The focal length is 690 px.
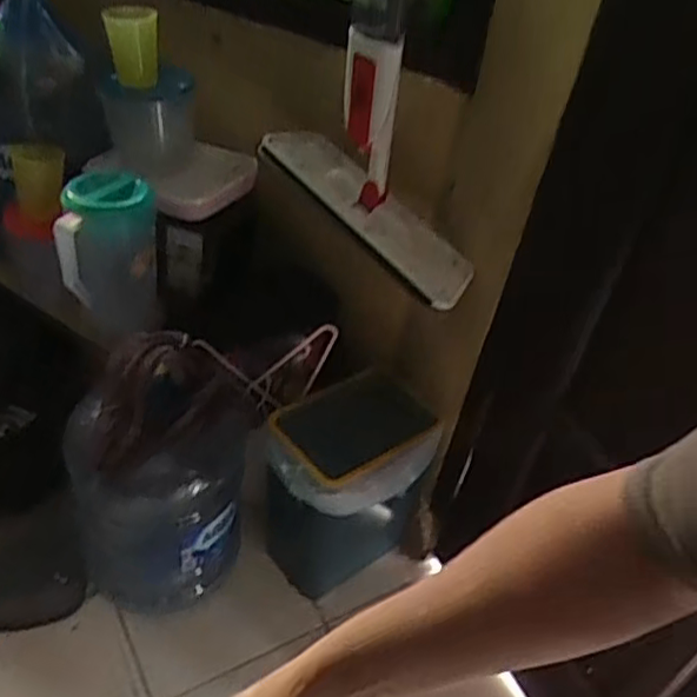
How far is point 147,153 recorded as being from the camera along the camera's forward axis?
1.150 meters

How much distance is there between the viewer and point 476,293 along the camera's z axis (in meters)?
1.025

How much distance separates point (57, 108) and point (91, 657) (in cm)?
92.9

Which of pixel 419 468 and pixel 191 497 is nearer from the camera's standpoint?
pixel 191 497

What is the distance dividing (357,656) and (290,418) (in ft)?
2.730

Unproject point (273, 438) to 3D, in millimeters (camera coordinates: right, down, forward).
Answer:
(-112, 135, 1040)

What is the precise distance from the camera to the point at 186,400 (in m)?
0.989

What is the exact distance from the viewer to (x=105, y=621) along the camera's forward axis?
1114 mm

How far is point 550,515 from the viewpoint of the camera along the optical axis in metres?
0.374

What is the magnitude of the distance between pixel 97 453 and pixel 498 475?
64.3 cm

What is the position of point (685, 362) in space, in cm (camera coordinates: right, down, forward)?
(37.9, 1.5, 77.9)

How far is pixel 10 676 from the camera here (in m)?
1.060

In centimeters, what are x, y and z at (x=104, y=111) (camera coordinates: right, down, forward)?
(-39.3, -38.2, 111.6)

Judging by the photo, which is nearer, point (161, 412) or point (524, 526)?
point (524, 526)

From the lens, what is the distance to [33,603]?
1149 mm

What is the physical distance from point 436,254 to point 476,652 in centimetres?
65.9

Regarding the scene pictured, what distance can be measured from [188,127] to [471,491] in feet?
2.544

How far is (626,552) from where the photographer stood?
0.353 m

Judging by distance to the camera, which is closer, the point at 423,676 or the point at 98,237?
the point at 423,676

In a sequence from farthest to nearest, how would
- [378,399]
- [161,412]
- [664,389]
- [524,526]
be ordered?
[378,399] → [161,412] → [664,389] → [524,526]

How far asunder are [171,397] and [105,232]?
263 mm

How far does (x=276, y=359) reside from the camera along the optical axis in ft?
3.877

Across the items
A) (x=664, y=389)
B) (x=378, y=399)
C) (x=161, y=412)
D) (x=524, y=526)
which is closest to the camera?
(x=524, y=526)
